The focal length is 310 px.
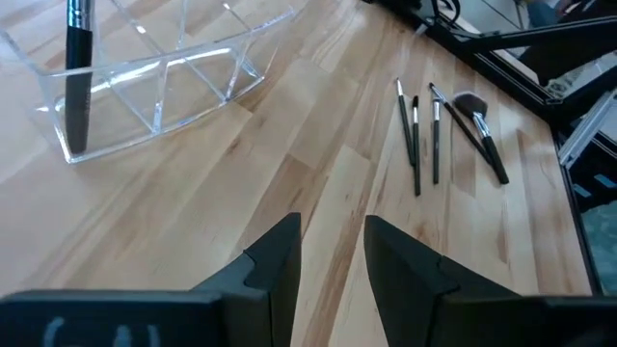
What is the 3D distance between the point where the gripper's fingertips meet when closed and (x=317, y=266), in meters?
0.138

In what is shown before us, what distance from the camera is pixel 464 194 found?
14.25 inches

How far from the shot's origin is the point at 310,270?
23.4 centimetres

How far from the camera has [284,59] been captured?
0.342 m

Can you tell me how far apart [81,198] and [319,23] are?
1.120ft

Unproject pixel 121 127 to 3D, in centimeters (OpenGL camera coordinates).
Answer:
(-13.7, 3.6, -22.5)

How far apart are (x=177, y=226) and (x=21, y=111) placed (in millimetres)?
125

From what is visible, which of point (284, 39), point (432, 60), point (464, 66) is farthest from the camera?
point (464, 66)

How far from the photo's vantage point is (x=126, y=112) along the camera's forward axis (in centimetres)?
23.2

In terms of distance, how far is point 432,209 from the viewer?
325mm

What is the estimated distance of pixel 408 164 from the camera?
346 mm

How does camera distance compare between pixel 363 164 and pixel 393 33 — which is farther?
pixel 393 33

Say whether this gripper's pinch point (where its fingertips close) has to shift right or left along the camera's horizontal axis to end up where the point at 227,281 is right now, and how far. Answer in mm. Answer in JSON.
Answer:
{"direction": "left", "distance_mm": 26}

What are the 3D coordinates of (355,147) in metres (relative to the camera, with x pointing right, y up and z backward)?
(0.046, 0.030, -0.321)

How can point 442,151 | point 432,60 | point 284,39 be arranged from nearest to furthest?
point 284,39 → point 442,151 → point 432,60

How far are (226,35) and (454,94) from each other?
1.123 ft

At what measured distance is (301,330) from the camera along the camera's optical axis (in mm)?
209

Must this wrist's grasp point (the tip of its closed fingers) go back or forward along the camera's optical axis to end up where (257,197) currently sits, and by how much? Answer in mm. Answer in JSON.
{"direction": "forward", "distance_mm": 135}

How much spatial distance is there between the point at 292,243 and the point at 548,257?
16.46 inches

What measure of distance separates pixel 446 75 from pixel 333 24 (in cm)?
20.5

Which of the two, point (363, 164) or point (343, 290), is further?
point (363, 164)

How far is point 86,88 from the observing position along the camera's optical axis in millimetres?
189

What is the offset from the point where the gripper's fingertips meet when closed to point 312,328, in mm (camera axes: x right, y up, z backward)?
(-9, -85, -104)

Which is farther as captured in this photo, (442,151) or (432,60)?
(432,60)

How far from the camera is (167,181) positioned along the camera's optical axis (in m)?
0.220

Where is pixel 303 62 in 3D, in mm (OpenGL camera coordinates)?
(-9, 130, -354)

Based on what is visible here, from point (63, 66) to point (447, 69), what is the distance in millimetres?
503
